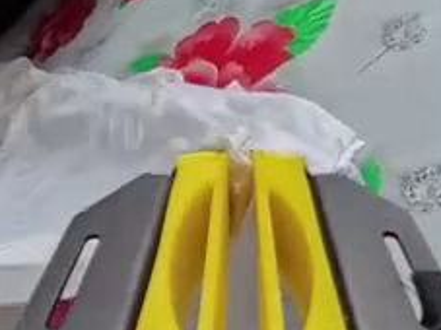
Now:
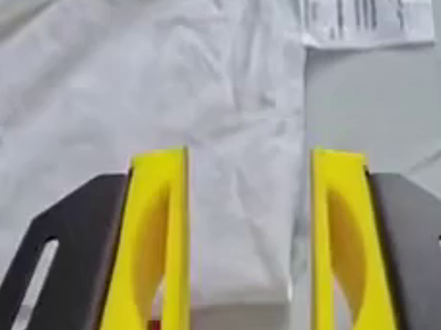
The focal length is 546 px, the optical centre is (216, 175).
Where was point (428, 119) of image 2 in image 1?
out of view
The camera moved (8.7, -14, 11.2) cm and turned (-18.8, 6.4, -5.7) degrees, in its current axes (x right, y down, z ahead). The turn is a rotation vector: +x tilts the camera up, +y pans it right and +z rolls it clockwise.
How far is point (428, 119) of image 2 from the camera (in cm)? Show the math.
Match in image 1: out of view, so can't triangulate
Estimated depth ≈ 24.9 cm
